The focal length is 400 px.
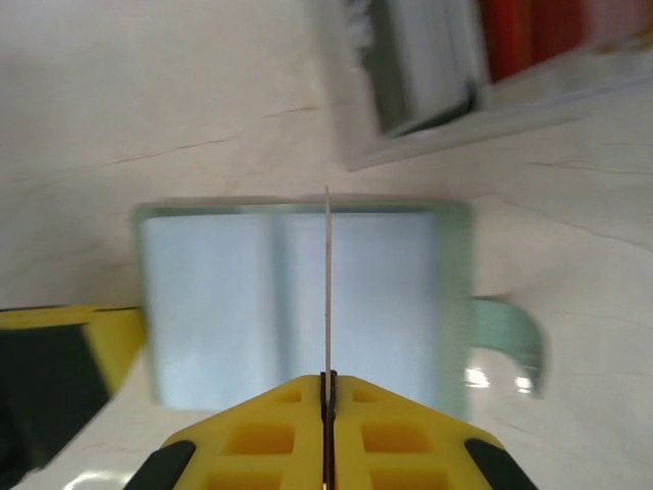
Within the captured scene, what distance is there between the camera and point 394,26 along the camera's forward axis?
0.354 ft

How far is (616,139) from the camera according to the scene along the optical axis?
0.149 metres

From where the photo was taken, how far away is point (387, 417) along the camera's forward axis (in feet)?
0.231

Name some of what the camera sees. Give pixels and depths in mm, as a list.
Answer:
- pale rack (429,61): 107 mm
- open card holder (225,307): 196 mm

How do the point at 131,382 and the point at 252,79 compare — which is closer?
the point at 252,79

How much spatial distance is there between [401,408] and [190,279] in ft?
0.489

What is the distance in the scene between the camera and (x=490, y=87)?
0.122 metres

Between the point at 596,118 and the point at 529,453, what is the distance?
14.3 cm

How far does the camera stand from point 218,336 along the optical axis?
0.655ft

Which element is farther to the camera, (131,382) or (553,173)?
(131,382)

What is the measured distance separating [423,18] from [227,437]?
0.355ft

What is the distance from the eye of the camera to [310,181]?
0.580ft

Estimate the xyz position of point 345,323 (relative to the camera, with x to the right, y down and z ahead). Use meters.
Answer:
(0.011, 0.035, 0.184)

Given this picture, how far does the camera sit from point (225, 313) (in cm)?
19.7

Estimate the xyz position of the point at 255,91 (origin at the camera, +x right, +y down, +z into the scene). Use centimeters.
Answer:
(-2.9, -6.8, 17.6)

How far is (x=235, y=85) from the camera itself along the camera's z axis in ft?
0.581

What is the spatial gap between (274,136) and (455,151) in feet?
0.253

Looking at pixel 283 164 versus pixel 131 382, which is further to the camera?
pixel 131 382
